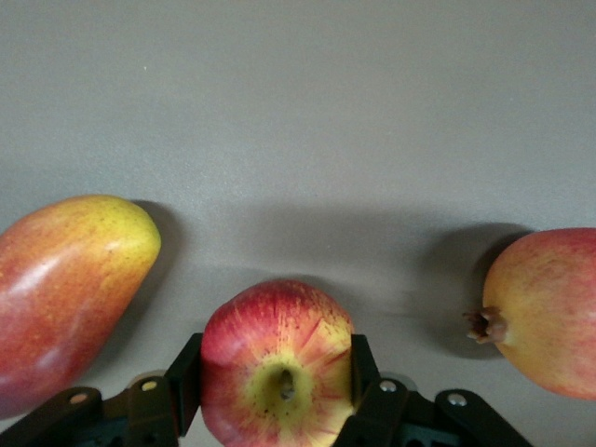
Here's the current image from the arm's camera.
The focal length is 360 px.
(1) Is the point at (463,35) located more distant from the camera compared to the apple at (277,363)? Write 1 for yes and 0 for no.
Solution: 1
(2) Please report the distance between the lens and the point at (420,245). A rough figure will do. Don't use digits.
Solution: Twenty centimetres.
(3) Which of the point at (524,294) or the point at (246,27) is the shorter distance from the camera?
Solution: The point at (524,294).
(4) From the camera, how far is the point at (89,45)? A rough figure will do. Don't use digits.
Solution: Nineteen centimetres.
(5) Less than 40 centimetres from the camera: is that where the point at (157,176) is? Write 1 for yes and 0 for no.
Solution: 1
